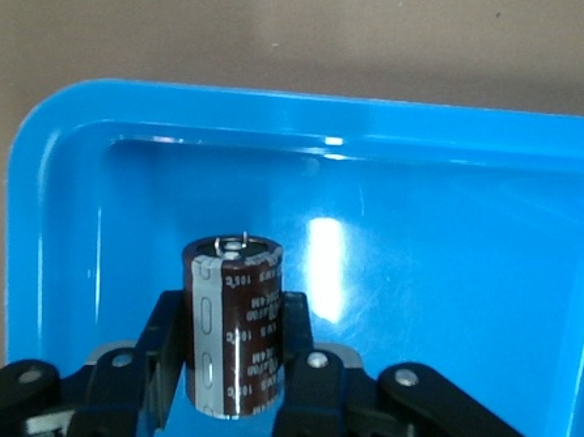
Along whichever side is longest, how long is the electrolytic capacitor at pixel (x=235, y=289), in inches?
Around 2.0 in long.
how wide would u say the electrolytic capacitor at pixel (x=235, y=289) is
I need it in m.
The electrolytic capacitor at pixel (x=235, y=289): about 0.026 m.
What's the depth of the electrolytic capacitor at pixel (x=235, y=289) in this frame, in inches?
The electrolytic capacitor at pixel (x=235, y=289) sits about 5.4 in away.
